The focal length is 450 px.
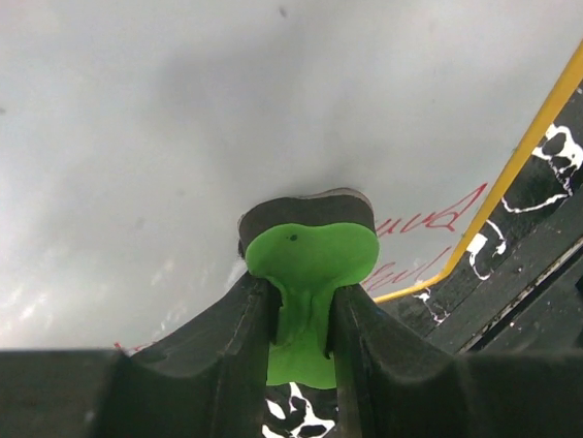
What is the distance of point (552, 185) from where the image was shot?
26.8cm

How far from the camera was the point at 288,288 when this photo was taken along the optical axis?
0.437ft

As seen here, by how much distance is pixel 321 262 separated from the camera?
129 millimetres

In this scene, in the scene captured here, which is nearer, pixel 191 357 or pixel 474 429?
pixel 474 429

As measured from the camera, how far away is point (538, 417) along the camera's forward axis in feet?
0.097

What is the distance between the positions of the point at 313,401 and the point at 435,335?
0.089 meters

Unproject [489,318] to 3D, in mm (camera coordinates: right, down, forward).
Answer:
(128, 64, 282)

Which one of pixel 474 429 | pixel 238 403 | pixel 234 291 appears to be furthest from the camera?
pixel 234 291

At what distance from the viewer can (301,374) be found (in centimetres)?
14.1

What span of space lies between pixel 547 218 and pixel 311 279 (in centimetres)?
20.9

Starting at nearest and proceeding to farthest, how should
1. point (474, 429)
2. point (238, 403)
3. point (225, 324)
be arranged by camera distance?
point (474, 429)
point (238, 403)
point (225, 324)

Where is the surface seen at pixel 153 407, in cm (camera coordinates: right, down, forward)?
(-1.3, 1.7, 4.1)

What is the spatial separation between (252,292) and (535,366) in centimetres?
8.6

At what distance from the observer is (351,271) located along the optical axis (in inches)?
5.14

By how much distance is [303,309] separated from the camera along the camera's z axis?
134 millimetres

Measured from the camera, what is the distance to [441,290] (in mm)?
277

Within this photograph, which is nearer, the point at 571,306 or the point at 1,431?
the point at 1,431

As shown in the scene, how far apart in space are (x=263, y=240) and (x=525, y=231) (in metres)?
0.212

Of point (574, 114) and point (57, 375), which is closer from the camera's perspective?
point (57, 375)

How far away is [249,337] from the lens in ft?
0.279

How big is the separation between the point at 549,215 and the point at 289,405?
20.3 cm

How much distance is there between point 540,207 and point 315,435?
20.4 cm

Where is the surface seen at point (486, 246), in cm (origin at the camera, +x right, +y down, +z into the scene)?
(12.1, 1.7, 27.2)
